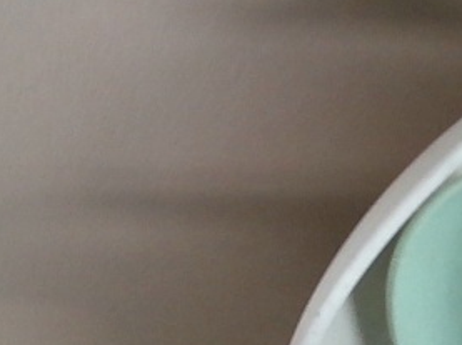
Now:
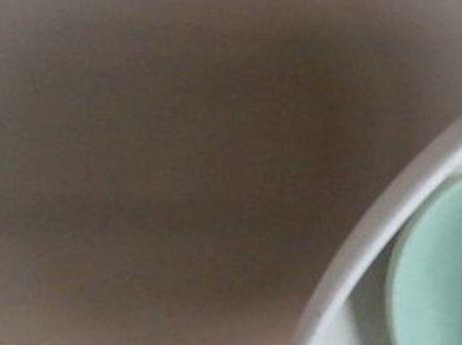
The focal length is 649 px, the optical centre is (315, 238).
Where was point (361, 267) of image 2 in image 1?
moved
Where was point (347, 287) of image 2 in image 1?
moved
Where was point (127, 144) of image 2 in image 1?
out of view
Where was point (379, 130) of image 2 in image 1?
out of view
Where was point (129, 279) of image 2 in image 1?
out of view
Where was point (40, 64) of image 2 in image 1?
out of view
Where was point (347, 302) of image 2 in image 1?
moved
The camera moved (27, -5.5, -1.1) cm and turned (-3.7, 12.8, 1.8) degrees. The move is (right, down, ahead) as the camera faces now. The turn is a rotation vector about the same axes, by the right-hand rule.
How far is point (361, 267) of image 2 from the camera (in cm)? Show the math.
Match in image 1: it moved, so can't triangulate
Depth by eye ≈ 11.9 cm
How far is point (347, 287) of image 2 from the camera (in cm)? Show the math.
Match in image 1: it moved, so can't triangulate
Depth by eye ≈ 12.0 cm
